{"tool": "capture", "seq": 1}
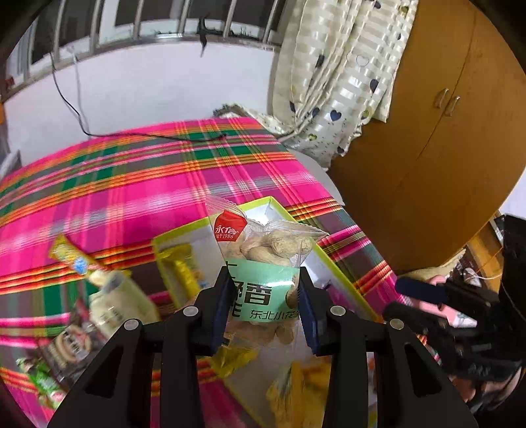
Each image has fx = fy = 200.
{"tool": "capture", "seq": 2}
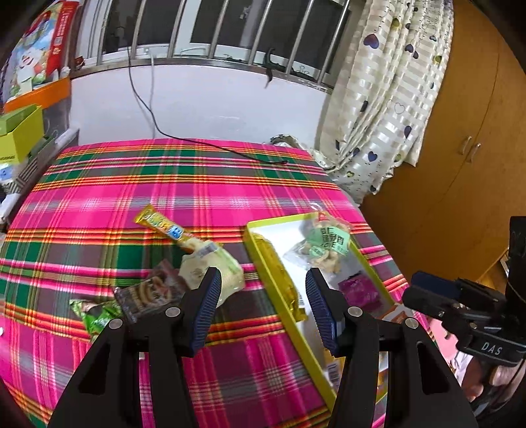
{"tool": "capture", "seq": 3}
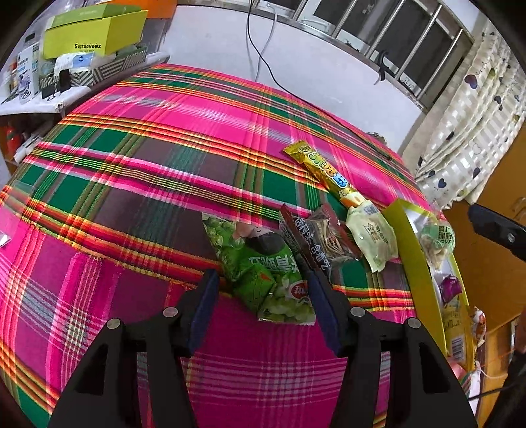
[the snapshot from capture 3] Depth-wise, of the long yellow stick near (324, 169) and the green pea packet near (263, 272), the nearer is the green pea packet.
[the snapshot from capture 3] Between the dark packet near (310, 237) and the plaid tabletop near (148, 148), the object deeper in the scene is the plaid tabletop.
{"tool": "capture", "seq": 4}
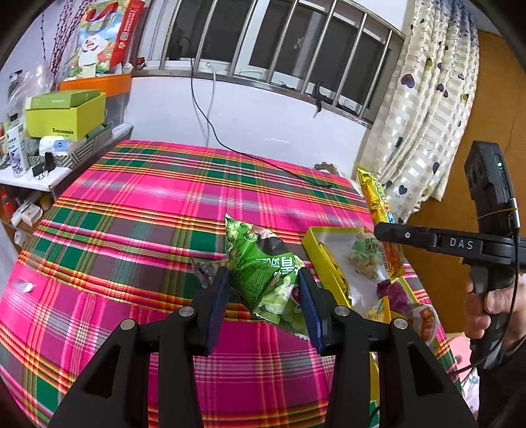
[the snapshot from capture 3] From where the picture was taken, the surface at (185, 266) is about 12cm away.
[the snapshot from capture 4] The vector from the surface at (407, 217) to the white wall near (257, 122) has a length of 89cm.
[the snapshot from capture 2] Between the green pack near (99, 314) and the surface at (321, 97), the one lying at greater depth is the surface at (321, 97).
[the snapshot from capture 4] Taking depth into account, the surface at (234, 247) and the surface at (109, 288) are 18cm apart.
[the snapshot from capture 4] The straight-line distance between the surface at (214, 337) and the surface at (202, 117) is 78cm.
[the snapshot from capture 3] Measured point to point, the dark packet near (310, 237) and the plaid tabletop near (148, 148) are 17cm apart.
